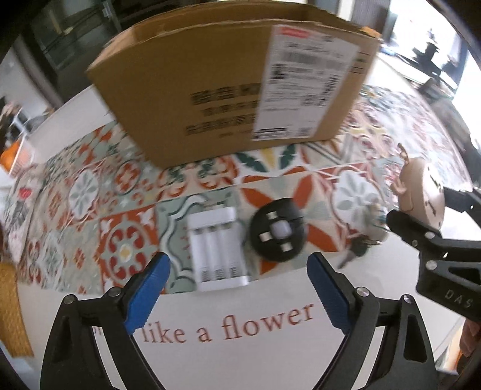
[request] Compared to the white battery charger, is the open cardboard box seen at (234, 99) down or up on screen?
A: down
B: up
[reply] B
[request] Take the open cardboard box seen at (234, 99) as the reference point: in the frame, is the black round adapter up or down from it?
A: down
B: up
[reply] A
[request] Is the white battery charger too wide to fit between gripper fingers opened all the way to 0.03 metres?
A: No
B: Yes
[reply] B
